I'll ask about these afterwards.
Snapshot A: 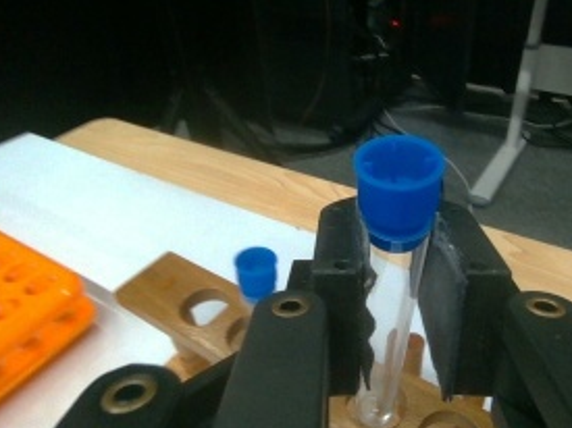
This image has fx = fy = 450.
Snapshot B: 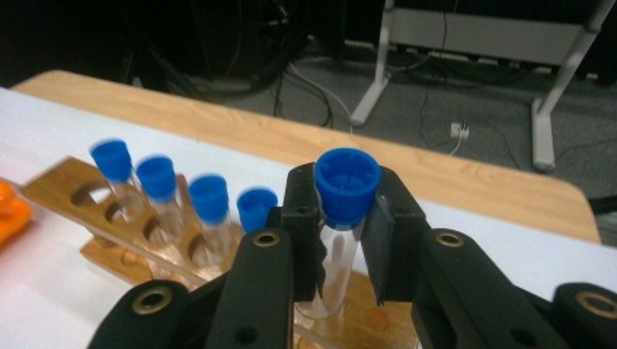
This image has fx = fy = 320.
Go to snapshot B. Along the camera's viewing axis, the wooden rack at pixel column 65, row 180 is 7.8 inches out.
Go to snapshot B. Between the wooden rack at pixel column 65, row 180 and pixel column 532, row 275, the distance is 13.0 inches.
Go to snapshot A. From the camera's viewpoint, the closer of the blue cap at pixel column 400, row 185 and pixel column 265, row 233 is the blue cap at pixel column 400, row 185.
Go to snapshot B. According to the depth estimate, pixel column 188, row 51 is 57.8 inches from the camera.
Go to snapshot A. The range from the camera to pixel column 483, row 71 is 76.5 inches.
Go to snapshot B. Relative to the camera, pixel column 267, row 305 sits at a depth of 2.0 inches.
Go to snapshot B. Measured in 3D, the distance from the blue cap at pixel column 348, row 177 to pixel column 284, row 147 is 11.6 inches.
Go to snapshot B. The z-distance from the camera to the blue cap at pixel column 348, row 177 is 3.6 inches.
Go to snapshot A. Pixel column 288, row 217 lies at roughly 17.1 inches from the camera.
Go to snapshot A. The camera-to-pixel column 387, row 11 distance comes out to 74.5 inches.
